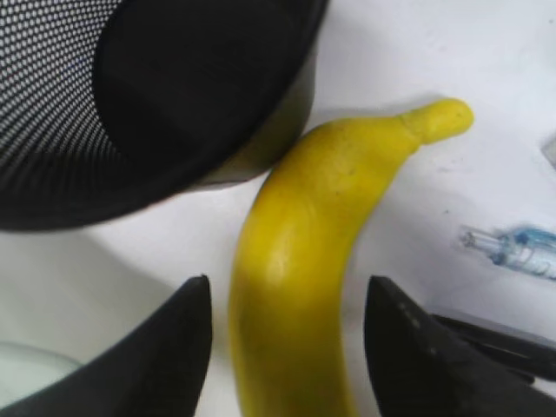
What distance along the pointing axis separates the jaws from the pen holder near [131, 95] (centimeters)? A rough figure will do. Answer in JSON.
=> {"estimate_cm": 5}
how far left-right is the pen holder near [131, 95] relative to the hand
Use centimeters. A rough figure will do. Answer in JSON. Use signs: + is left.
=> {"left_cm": 5}
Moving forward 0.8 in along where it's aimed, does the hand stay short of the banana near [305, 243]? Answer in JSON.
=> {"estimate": false}
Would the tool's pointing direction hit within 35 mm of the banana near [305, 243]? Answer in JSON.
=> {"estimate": true}
